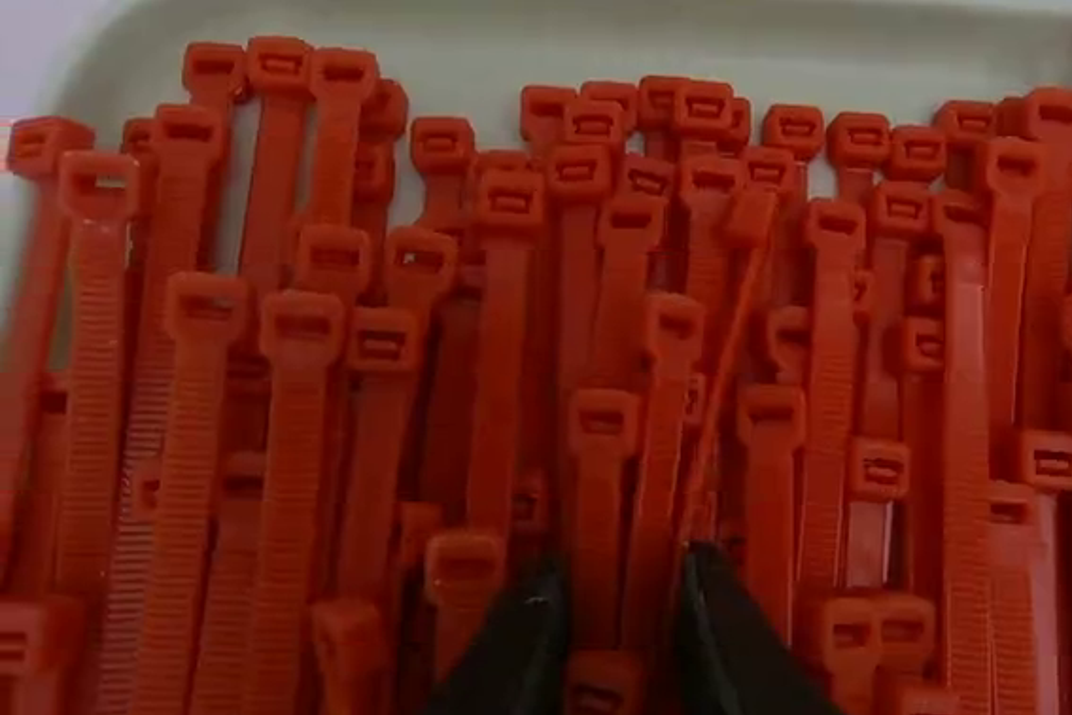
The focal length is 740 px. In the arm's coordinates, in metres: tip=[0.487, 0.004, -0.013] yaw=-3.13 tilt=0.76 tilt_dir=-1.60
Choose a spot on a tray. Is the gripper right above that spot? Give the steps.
Tray: pixel (464, 36)
Going straight down, the gripper lands at: (624, 587)
Offset right in the picture ~ -0.026 m
Offset up in the picture ~ 0.085 m
Picture right, in the arm's axes = (cos(yaw), sin(yaw)) = (cos(-3.13), sin(-3.13)) = (-1.000, -0.012)
Picture up, in the arm's axes = (-sin(yaw), cos(yaw)) = (0.012, -1.000)
Move = offset right * picture right + offset up * picture up = -0.026 * (-1.000, -0.012) + 0.085 * (0.012, -1.000) = (0.027, -0.085) m
Goal = tip + move = (0.487, 0.004) + (0.027, -0.085) = (0.514, -0.081) m
Length of the move = sqrt(0.027**2 + (-0.085)**2) = 0.089 m
Lined up (within 0.02 m)? 0.089 >= 0.02, so no
